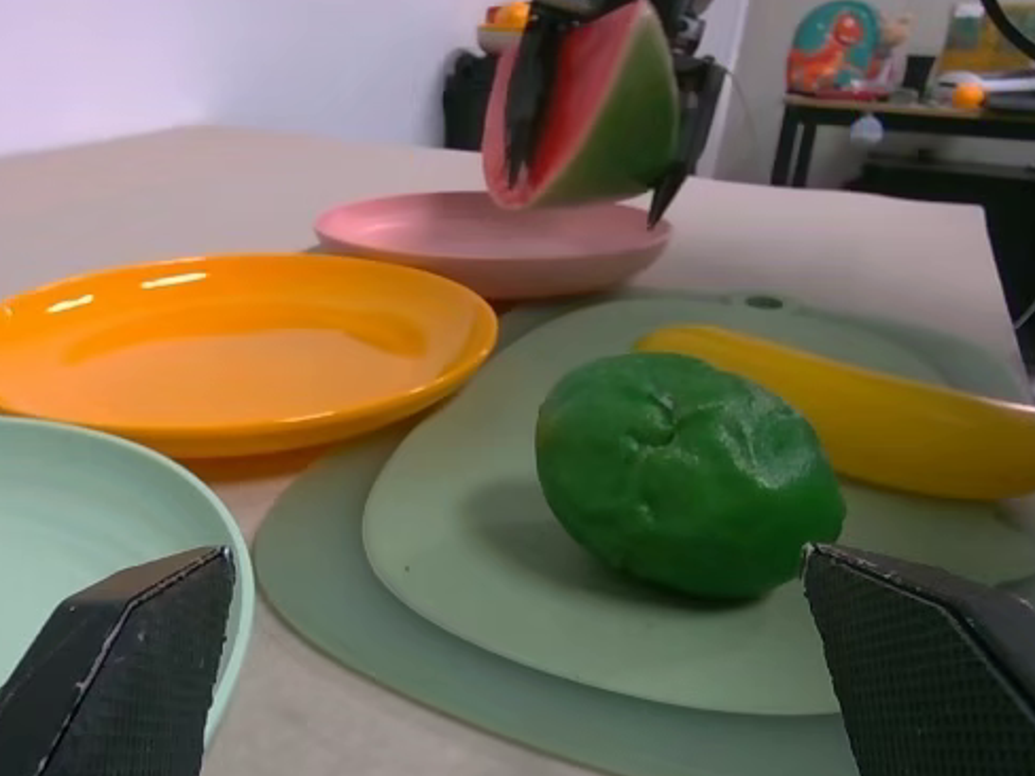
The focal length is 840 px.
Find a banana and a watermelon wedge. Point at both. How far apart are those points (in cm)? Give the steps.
Banana: pixel (893, 433), depth ≈ 23.5 cm
Watermelon wedge: pixel (609, 136), depth ≈ 34.8 cm
Gap across the image ≈ 14.7 cm
Depth gap = 34.8 − 23.5 = 11.3 cm
Total distance = √(gap across the image² + depth gap²) = √(14.7² + 11.3²) = 18.5 cm
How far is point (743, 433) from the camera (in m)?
0.173
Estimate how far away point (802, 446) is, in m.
0.177
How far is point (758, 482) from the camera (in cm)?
17.0
